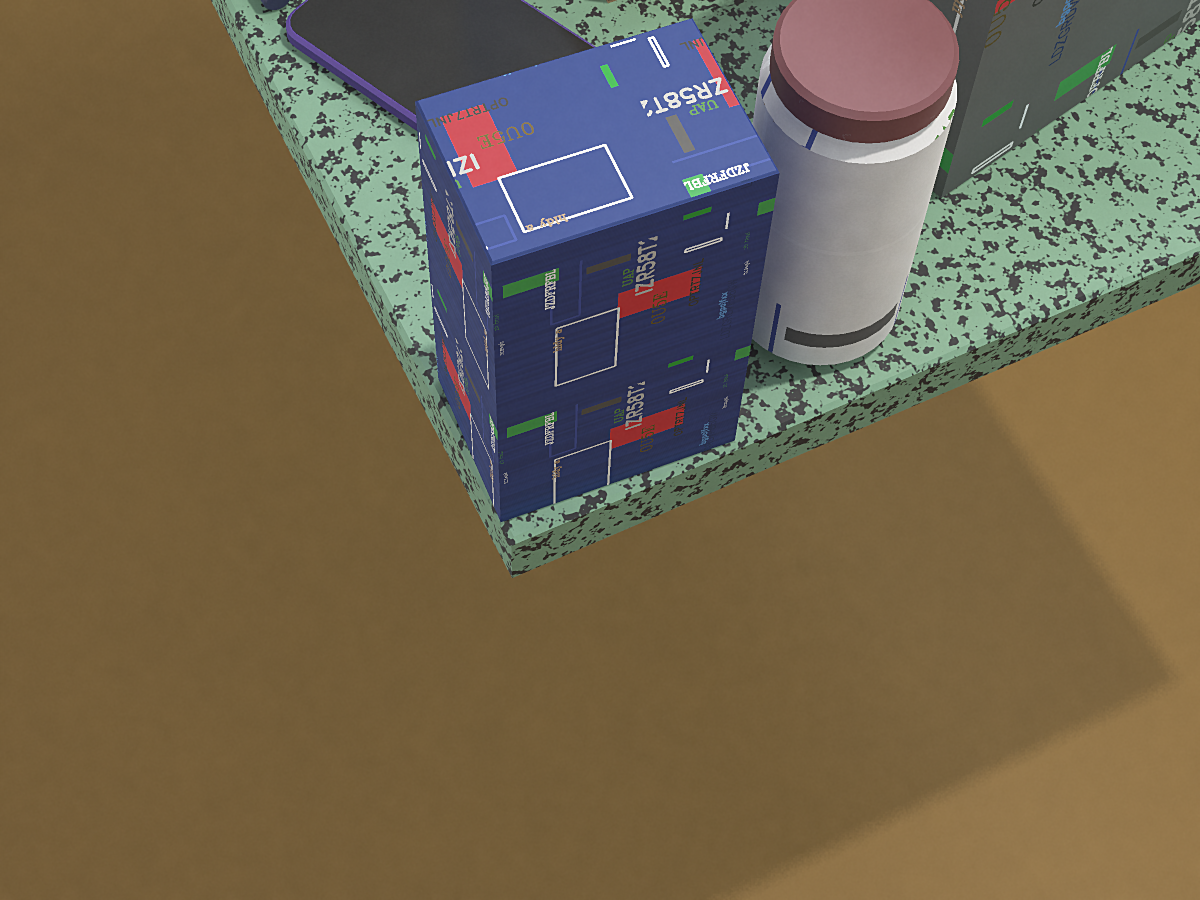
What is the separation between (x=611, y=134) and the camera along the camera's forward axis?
59.9cm

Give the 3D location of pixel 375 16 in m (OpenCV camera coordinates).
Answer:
(-0.091, -0.176, 0.818)

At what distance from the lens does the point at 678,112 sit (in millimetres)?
604

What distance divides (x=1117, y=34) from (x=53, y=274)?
113.5 cm

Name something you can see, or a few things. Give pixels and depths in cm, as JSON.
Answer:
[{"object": "box", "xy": [594, 262], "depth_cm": 59.6}]

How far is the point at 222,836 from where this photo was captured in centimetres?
146.9

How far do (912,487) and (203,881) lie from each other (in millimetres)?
631

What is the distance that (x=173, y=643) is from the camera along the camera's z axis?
1.543 m

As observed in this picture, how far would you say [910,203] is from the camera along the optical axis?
668 mm

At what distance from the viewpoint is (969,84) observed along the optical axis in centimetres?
73.1

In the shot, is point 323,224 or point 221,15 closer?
point 221,15

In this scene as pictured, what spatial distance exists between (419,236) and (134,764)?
83.3cm

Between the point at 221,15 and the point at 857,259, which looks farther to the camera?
the point at 221,15

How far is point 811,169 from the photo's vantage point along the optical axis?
0.648 metres

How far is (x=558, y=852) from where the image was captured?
4.820 feet

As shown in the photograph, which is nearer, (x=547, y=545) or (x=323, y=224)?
(x=547, y=545)

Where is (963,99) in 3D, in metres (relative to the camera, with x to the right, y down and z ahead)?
(0.133, -0.129, 0.740)

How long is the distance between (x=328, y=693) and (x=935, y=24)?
991mm
